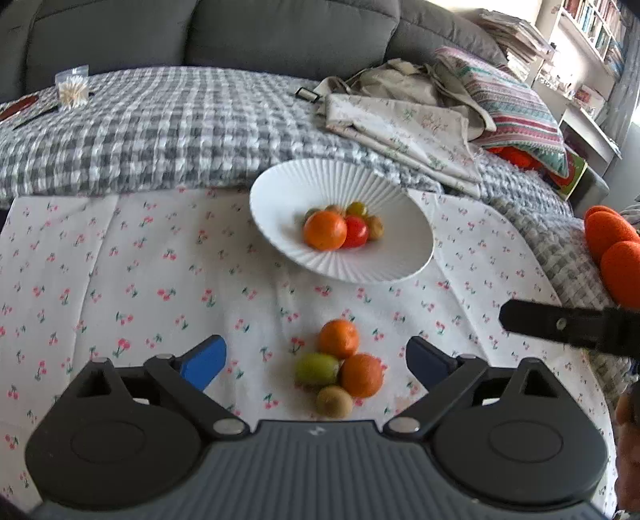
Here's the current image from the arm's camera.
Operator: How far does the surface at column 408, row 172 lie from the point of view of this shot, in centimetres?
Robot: roughly 44.7cm
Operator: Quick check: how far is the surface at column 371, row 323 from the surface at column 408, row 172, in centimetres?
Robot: roughly 28.1cm
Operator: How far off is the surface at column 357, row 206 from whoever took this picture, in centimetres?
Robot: roughly 35.0cm
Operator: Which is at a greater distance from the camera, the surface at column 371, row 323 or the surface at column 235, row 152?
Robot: the surface at column 235, row 152
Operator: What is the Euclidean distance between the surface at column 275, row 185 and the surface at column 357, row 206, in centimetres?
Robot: roughly 10.1cm
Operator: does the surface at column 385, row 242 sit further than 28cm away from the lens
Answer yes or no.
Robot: yes
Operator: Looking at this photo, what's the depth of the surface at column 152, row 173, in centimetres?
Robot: roughly 32.3cm
